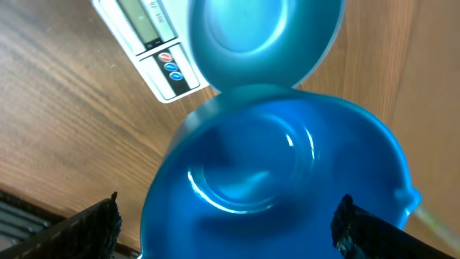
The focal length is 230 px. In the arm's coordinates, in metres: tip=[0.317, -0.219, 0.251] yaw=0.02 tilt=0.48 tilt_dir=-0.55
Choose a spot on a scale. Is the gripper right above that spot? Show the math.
Scale: pixel (146, 22)
Where the gripper would land: (146, 32)
Offset right in the picture ~ 0.002 m
Offset up in the picture ~ 0.011 m
Picture right, in the arm's axes = (cos(yaw), sin(yaw)) = (cos(0.02), sin(0.02)) = (1.000, 0.020)
Picture up, in the arm's axes = (-sin(yaw), cos(yaw)) = (-0.020, 1.000)
Move = offset right * picture right + offset up * picture up = 0.002 * (1.000, 0.020) + 0.011 * (-0.020, 1.000) = (0.002, 0.011) m
Goal = tip + move = (0.317, -0.219) + (0.002, 0.011) = (0.319, -0.208) m
Length of the move = sqrt(0.002**2 + 0.011**2) = 0.011 m
Lined up (within 0.02 m)? 0.011 < 0.02, so yes
